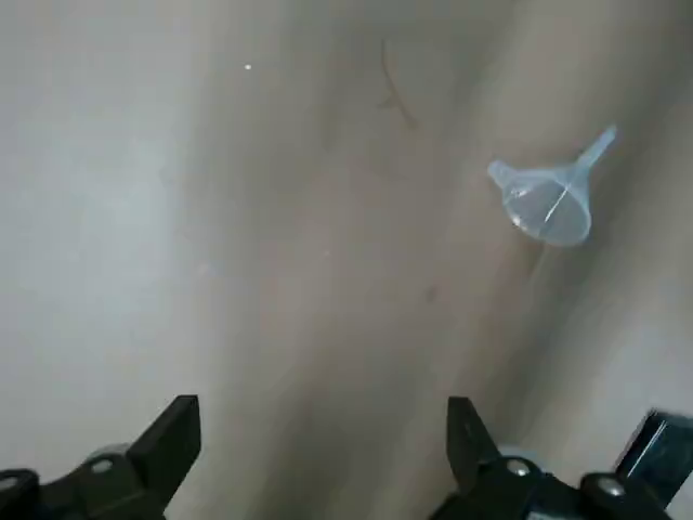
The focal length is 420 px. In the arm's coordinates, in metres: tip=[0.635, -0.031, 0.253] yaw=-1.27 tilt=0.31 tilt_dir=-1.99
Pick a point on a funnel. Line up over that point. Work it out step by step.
Funnel: at (547, 199)
Going straight down, the gripper lands at: (278, 234)
Gap right in the image: about 0.280 m
Gap up in the image: about 0.019 m
Image right, in the arm's axes = (cos(yaw), sin(yaw)) = (cos(-1.27), sin(-1.27)) = (0.296, -0.955)
Image up, in the arm's axes = (-sin(yaw), cos(yaw)) = (0.955, 0.296)
Move = gap right * image right + gap up * image up = 0.280 * (0.296, -0.955) + 0.019 * (0.955, 0.296) = (0.101, -0.262) m
Target = tip + move = (0.635, -0.031) + (0.101, -0.262) = (0.736, -0.293) m
Length of the move = sqrt(0.101^2 + (-0.262)^2) = 0.281 m
Lined up to begin with (within 0.02 m)? 0.281 >= 0.02, so no
